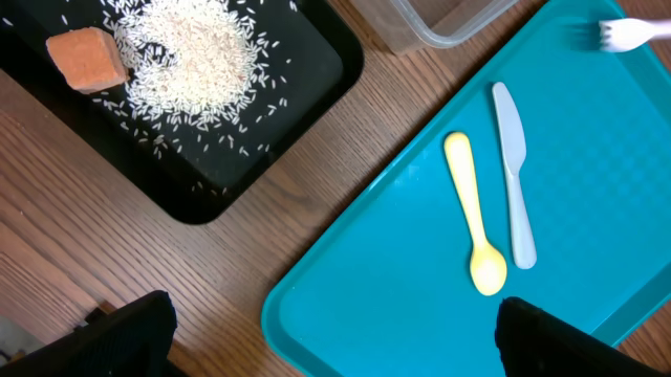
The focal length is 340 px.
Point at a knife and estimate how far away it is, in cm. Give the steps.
Location: (511, 131)
Edge pixels: (505, 85), (527, 268)
Span in the image = √((527 − 505)² + (268 − 85)²) = 184 px
True span ≈ 17.0 cm
Distance from the camera = focal length × true span ÷ span in the image = 340 × 17.0 ÷ 184 = 31.4 cm
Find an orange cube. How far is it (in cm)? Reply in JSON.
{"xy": [82, 50], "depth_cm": 23.3}
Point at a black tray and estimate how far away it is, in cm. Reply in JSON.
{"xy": [320, 45], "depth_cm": 27.1}
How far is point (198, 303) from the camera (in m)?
0.306
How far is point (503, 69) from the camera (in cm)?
28.7
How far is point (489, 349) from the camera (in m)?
0.344
